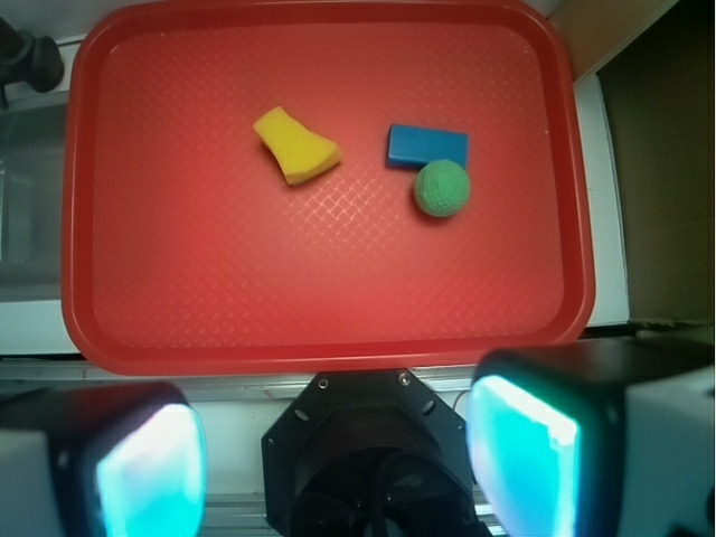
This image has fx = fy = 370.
the point at column 662, row 100 or the black octagonal mount at column 364, row 449 nearer to camera
Tell me briefly.
Answer: The black octagonal mount at column 364, row 449, I think.
is the camera less than 20cm away from the point at column 320, row 116
Yes or no?
Answer: no
What is the direct line distance between the black octagonal mount at column 364, row 449 and the point at column 662, row 100 in cm? Answer in a sentence.
Answer: I'd say 32.4cm.
At what distance from the camera does the point at column 507, row 195 appear in cm? Tell me briefly.
Answer: 29.2cm from the camera.
What depth does the camera see the point at column 189, row 313 at in cm? Tell me briefly.
Answer: Depth: 27.9cm.
Need the closer of the point at column 648, row 254 and the point at column 655, row 18 to the camera. Tell me briefly.
Answer: The point at column 655, row 18.
How far from the camera would you say the point at column 254, row 394 is in cm? Answer in a sentence.
Answer: The camera is 27.7cm from the point at column 254, row 394.
Between the point at column 254, row 394 and the point at column 189, row 313, what's the distance in cm? Answer in a sentence.
Answer: They're about 7.9cm apart.
